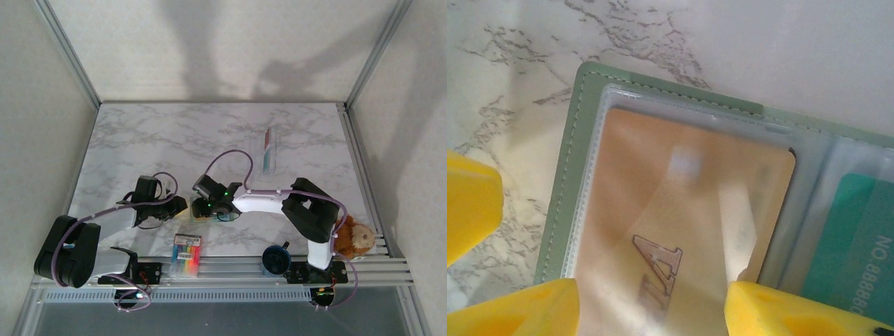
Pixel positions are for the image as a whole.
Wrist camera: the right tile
**Question:** Determine whether the tan-gold credit card at pixel x=677, y=201 is within 0.5 inches of the end-effector fingertips. Write 1 for yes and 0 for no.
**Answer:** 0

**Question:** Determine whether the teal card at pixel x=867, y=242 is within 5 inches of the end-effector fingertips. Write 1 for yes and 0 for no.
**Answer:** 1

